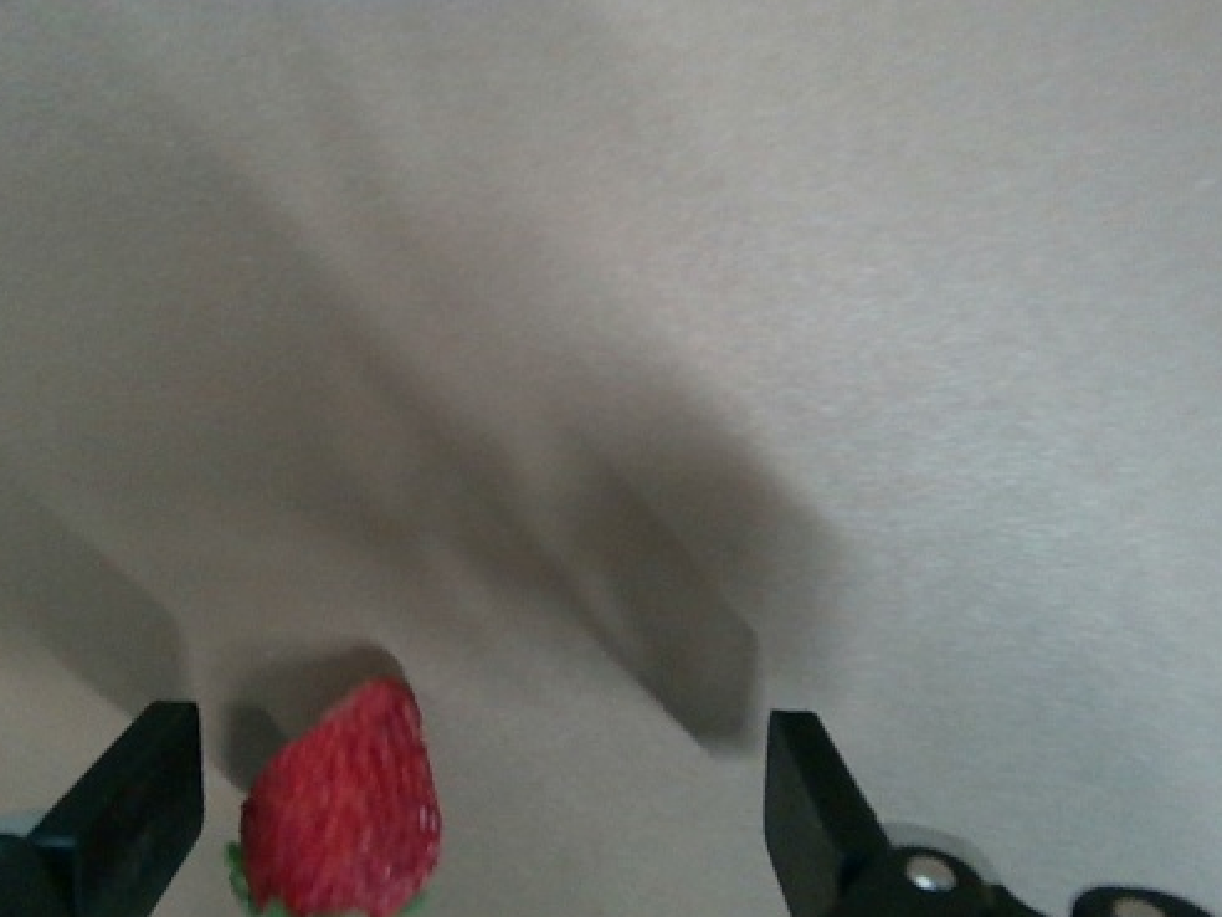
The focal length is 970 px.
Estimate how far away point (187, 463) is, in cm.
14.4
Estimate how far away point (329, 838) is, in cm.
13.5
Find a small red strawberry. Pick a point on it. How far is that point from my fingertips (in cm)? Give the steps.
Where the fingertips would meet: pixel (486, 765), depth: about 16.4 cm
Small red strawberry: pixel (336, 851), depth: about 13.4 cm
Forward = object depth - fingertip depth = 13.4 - 16.4 = -3.0 cm
Right of the fingertips: about -1.9 cm
Down from the fingertips: about 0.1 cm
Total distance = sqrt(forward^2 + right^2 + down^2) = sqrt((-3.0)^2 + (-1.9)^2 + 0.1^2) = 3.6 cm
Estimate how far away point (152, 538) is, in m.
0.147
